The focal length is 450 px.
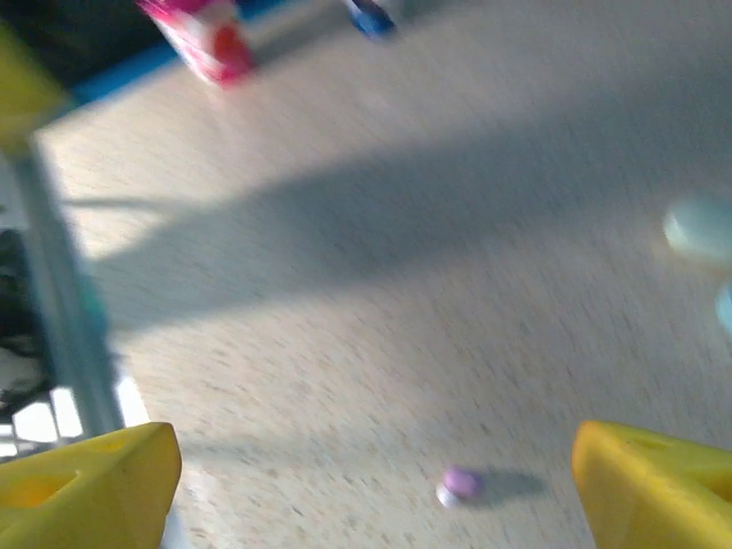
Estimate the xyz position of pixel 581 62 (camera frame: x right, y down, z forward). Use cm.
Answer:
(21.2, -21.5, 44.0)

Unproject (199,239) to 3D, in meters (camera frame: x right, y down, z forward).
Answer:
(-0.151, -0.036, 0.402)

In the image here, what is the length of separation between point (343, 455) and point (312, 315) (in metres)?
0.106

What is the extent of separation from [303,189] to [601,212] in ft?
0.825

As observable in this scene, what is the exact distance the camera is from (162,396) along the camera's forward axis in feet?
1.074

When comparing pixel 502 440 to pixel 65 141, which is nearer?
pixel 502 440

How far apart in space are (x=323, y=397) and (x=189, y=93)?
41.4cm

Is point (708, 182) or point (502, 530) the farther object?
point (708, 182)

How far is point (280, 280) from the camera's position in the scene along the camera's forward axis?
36.3 cm

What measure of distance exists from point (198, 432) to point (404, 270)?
0.620 ft

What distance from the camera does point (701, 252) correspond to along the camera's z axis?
302 millimetres

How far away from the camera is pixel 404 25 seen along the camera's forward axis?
20.56 inches

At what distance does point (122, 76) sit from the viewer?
58.5 cm

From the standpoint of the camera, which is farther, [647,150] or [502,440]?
[647,150]

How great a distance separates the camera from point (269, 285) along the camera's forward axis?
1.192 feet

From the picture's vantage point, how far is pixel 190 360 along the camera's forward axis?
1.112 ft

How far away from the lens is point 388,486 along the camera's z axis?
271mm
